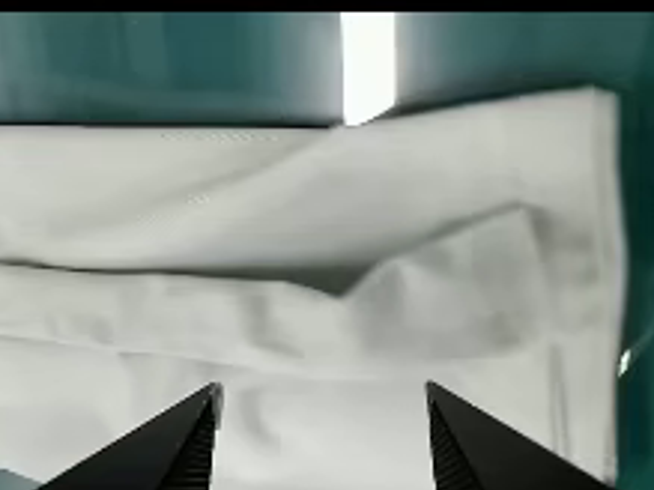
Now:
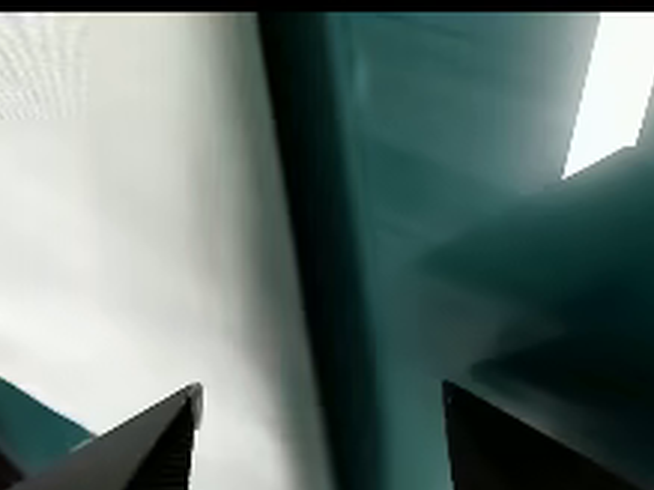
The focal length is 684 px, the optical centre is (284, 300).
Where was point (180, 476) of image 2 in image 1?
on the gripper
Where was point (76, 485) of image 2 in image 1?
on the gripper
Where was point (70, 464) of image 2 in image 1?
on the gripper
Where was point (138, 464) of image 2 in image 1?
on the gripper
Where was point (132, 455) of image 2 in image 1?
on the gripper
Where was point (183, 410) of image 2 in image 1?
on the gripper
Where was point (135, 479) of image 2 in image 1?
on the gripper
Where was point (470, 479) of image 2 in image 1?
on the gripper
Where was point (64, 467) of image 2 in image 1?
on the gripper
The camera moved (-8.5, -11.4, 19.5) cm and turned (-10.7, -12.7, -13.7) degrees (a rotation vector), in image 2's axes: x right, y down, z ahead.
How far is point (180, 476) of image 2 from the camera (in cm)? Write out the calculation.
In image 1: it moves with the camera, so can't triangulate
Depth by eye ≈ 15.1 cm
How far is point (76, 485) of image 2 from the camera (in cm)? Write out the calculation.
In image 1: it moves with the camera, so can't triangulate
Depth by eye ≈ 11.1 cm
